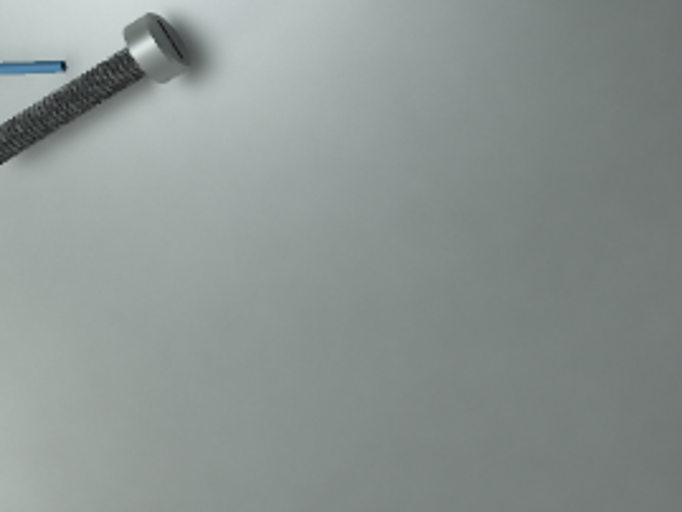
Operator: Need depth of the bolt at (92,87) from the camera.
a) 751 mm b) 344 mm c) 508 mm d) 1110 mm
Robot: b
Operator: Distance of the spot at (338,310) relative to the bolt at (92,87)?
a) 426 mm b) 97 mm c) 203 mm d) 891 mm
Robot: b
Operator: Quick check: how far is the spot at (130,485) from the spot at (67,84)?
a) 74 mm b) 236 mm c) 132 mm d) 42 mm
Robot: c
Operator: For this image, determine the depth of the spot at (67,84).
a) 183 mm b) 348 mm
Robot: b
